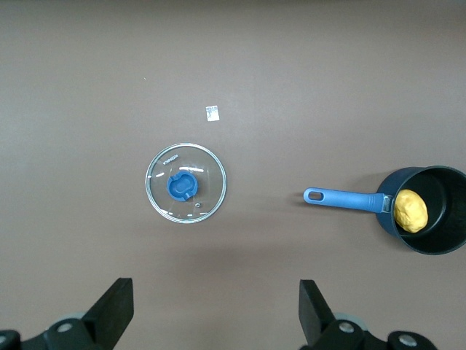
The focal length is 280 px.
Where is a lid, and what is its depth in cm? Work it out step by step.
Position in the image: (186, 183)
Edge pixels: (157, 154), (214, 211)
Span in pixels = √((214 − 157)² + (211 − 154)²) = 81 px
Real span ≈ 17.0 cm
Distance = focal length × real span ÷ span in pixels = 280 × 17.0 ÷ 81 = 58.8 cm
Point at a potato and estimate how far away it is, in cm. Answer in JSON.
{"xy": [411, 210], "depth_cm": 54.9}
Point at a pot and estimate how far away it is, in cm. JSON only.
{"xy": [444, 244], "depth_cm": 55.0}
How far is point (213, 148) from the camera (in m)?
0.60
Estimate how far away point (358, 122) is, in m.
0.59
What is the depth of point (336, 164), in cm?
59.9
